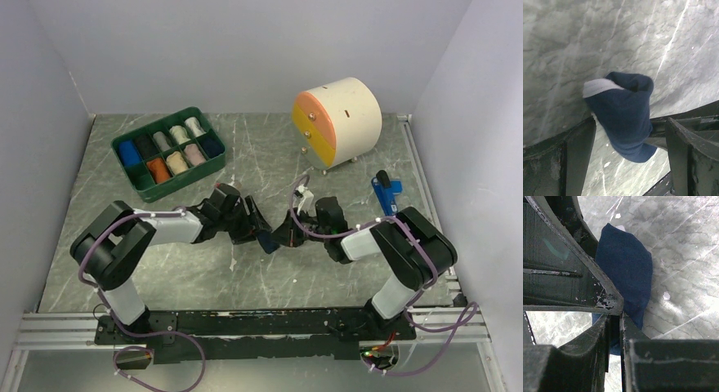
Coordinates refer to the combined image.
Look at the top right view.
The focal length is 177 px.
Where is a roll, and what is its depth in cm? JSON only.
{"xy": [624, 110], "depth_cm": 13.0}
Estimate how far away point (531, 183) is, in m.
0.061
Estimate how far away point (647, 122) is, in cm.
14.8
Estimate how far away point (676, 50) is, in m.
0.197
